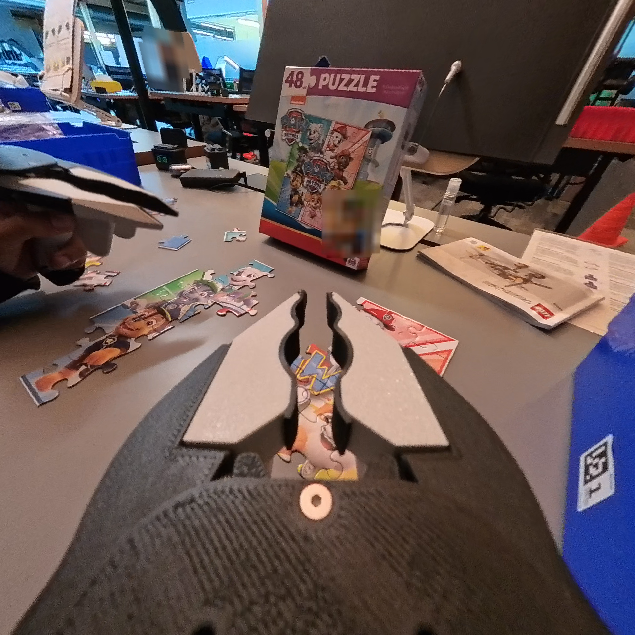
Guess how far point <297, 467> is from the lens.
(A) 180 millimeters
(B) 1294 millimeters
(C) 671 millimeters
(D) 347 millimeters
(A)
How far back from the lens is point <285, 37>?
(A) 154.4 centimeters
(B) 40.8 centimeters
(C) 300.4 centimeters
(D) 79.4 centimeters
(B)
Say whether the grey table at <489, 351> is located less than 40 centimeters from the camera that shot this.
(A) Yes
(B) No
(A)
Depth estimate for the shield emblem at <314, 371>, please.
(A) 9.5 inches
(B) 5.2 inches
(A)
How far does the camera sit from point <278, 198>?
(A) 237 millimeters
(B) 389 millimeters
(B)
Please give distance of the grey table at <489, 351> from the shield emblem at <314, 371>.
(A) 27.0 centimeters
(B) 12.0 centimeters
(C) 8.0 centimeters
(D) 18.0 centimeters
(D)
